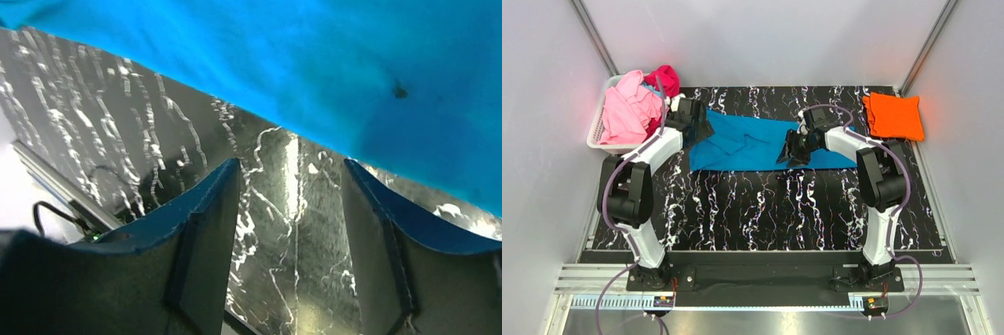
In this picture, the blue t-shirt at (x=318, y=1) is left of the gripper or right?
Right

Determine the axial distance between the fingertips and the blue t-shirt at (x=318, y=1). No need to be exact.
Approx. 4 cm

